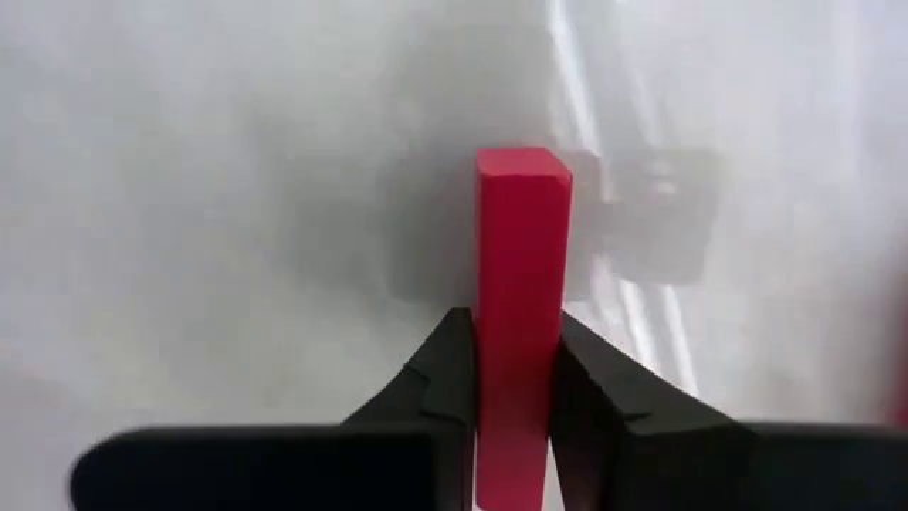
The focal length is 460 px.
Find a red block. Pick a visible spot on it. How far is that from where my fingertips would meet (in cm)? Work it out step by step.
Where the fingertips would meet: at (498, 336), depth ≈ 10.9 cm
Red block: at (524, 243), depth ≈ 7.8 cm
Forward = object depth − fingertip depth = 7.8 − 10.9 = -3.1 cm
Right of the fingertips ≈ 0.1 cm
Down from the fingertips ≈ -2.1 cm
Distance = √(forward² + right² + down²) = √((-3.1)² + 0.1² + (-2.1)²) = 3.7 cm
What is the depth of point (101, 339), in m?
0.121
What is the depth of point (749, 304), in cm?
11.3
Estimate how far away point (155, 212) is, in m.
0.109
